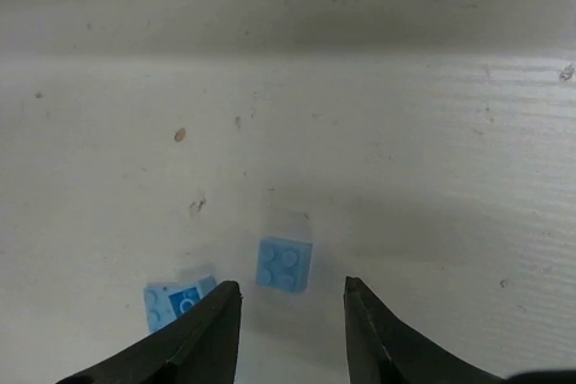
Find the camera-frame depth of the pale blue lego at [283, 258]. 6.3 inches
